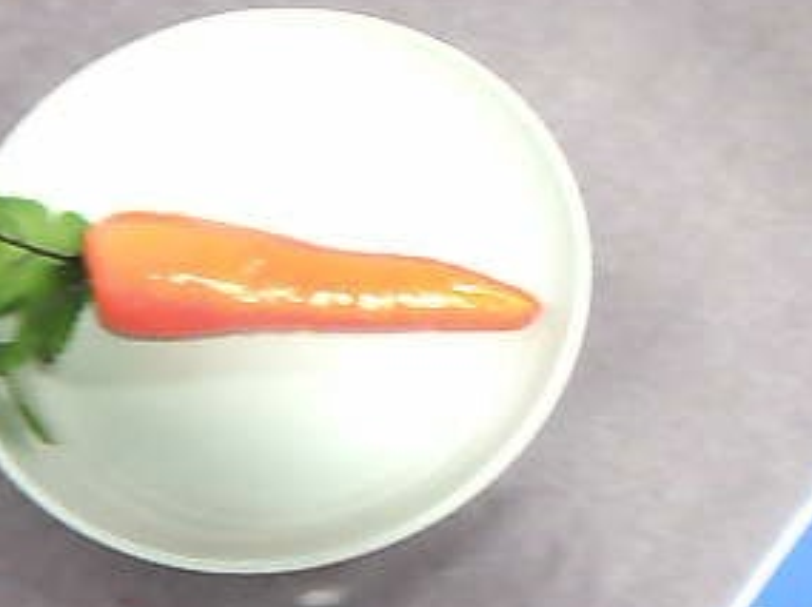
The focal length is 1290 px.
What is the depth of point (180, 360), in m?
0.422
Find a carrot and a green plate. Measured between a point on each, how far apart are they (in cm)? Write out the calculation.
Carrot: pixel (309, 283), depth ~ 40.8 cm
Green plate: pixel (269, 428), depth ~ 41.3 cm
Offset across the image ~ 4.8 cm
Depth offset = 41.3 - 40.8 = 0.5 cm
Distance = sqrt(offset across the image**2 + depth offset**2) = sqrt(4.8**2 + 0.5**2) = 4.8 cm
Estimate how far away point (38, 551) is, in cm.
39.7
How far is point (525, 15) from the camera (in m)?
0.481
